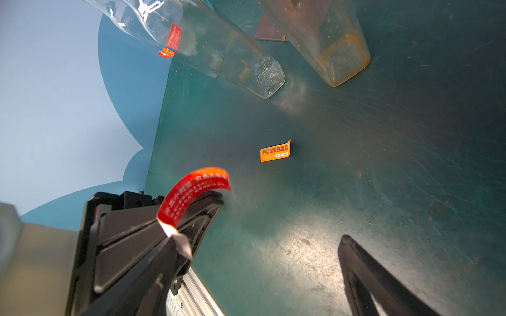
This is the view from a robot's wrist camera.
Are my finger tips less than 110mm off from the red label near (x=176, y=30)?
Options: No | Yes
No
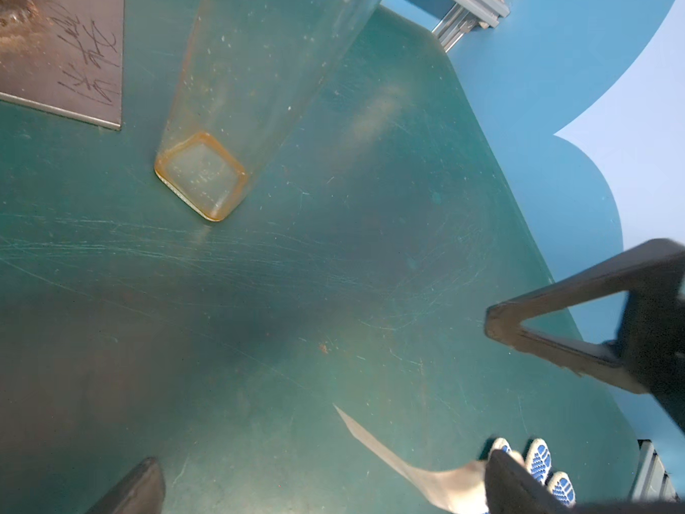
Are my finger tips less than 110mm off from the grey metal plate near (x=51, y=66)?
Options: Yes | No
No
